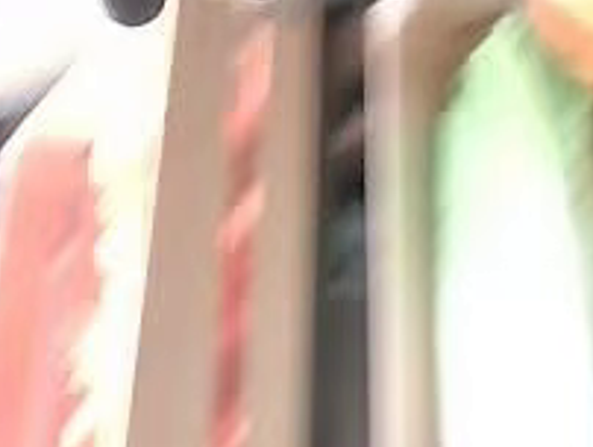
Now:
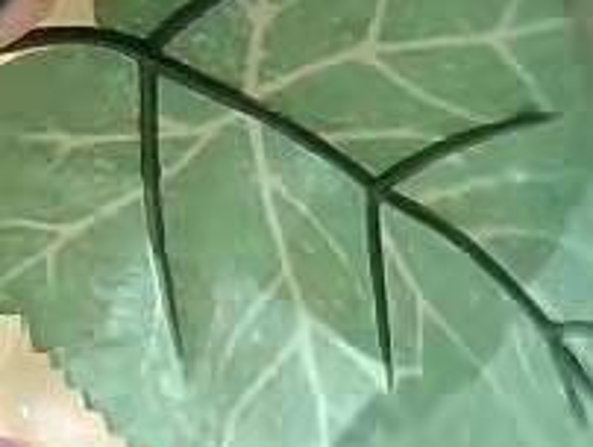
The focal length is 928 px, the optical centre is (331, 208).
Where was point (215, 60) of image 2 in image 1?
out of view
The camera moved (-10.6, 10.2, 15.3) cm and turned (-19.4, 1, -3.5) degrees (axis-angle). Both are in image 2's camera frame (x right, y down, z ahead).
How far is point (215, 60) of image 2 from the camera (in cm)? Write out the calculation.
Match in image 1: out of view, so can't triangulate
Depth by eye: about 11.2 cm
